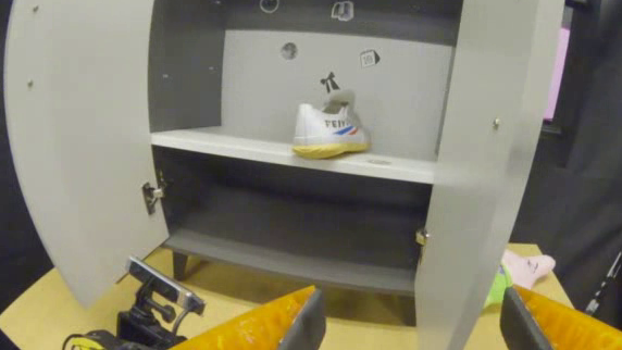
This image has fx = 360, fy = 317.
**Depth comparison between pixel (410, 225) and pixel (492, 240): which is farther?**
That's pixel (410, 225).

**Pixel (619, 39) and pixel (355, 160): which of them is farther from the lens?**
The more distant is pixel (619, 39).

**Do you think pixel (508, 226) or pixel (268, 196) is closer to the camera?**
Pixel (508, 226) is nearer the lens.

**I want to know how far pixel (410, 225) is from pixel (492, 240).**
The distance is about 50.5 cm.

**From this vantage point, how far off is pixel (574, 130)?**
Depth: 77.9 cm.

